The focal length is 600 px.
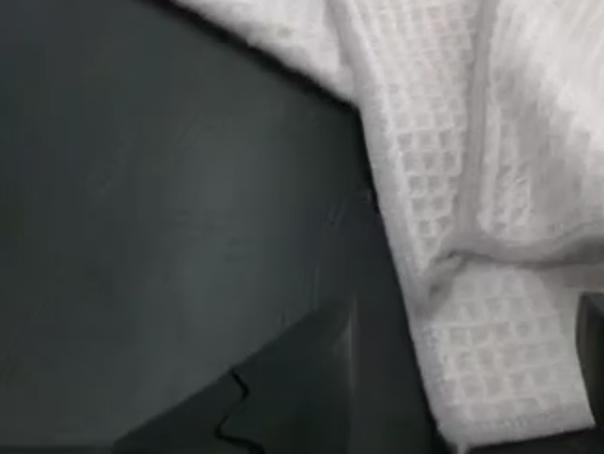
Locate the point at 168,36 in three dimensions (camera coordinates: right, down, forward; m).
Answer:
(-0.044, -0.065, 0.217)

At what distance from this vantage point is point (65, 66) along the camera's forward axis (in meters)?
0.204

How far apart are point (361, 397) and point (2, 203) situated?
106 mm

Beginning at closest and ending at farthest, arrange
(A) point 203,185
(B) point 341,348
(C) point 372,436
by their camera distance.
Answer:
(B) point 341,348, (C) point 372,436, (A) point 203,185

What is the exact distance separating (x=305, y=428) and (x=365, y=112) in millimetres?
136

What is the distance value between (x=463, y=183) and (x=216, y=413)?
12.8 cm

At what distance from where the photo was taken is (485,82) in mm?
187

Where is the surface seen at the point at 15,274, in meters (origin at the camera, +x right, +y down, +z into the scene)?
(-0.068, 0.011, 0.161)

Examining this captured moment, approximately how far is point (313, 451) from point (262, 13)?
171 mm

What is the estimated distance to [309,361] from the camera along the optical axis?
0.257 feet

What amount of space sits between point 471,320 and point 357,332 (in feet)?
0.102

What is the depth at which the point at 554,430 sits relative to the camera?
144 mm

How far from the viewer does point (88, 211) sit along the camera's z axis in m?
0.173

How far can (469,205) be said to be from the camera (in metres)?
0.171

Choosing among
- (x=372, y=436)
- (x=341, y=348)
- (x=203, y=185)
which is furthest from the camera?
(x=203, y=185)

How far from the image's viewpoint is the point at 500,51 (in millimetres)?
189

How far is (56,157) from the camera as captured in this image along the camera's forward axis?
0.183m

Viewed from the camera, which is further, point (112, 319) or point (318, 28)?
point (318, 28)

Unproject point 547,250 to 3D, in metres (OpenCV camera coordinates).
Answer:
(0.068, 0.007, 0.158)

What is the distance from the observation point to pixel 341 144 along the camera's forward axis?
19.7 cm

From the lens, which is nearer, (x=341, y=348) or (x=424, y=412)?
(x=341, y=348)

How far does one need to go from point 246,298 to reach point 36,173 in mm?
68
